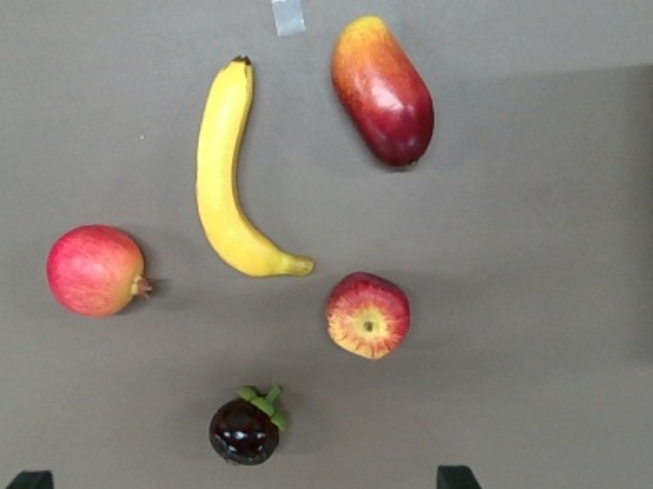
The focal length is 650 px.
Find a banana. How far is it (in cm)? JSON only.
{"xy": [246, 249], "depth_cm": 54.0}
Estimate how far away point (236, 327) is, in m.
0.585
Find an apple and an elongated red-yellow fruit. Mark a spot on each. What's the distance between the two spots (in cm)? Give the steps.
Apple: pixel (369, 314), depth ≈ 51.5 cm
Elongated red-yellow fruit: pixel (383, 94), depth ≈ 49.1 cm
Gap in the image plane ≈ 17.0 cm
Depth gap = 51.5 − 49.1 = 2.4 cm
Distance = √(gap in the image plane² + depth gap²) = √(17.0² + 2.4²) = 17.2 cm
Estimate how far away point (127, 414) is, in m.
0.604
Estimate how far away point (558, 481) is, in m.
0.595
